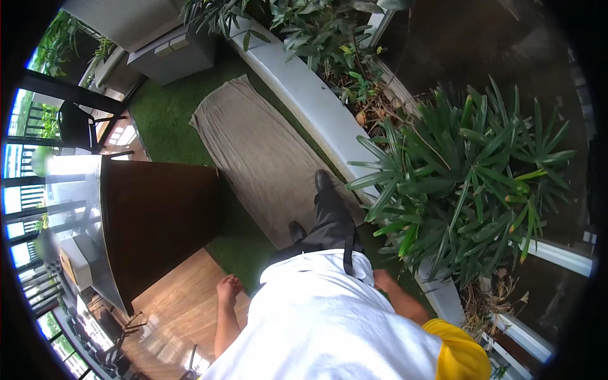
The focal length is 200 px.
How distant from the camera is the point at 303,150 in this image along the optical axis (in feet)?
4.142

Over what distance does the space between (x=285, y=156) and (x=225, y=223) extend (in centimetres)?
60.9

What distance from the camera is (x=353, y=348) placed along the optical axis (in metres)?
0.167

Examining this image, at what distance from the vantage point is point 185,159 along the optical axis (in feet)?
4.102

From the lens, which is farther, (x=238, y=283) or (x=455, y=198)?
(x=238, y=283)

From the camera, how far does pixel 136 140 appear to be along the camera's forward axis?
1.295 metres

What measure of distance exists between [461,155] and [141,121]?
2.119 meters

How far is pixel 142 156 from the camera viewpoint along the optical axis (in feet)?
3.961

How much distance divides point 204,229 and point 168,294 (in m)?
0.962

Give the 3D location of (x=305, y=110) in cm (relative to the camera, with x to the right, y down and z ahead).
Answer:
(-0.1, -33.0, 83.4)

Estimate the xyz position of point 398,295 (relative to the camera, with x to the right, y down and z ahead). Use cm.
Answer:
(27.3, 32.6, 45.7)

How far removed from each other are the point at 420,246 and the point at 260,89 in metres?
1.308

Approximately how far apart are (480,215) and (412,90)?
0.719 metres

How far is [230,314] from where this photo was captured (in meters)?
0.445

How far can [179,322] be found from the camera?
4.257ft

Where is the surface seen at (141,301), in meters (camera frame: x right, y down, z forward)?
(-1.784, 1.280, 1.250)

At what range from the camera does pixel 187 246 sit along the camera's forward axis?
1.005 metres

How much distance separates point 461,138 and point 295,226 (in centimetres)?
108.8

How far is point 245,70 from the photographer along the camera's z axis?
1270 mm
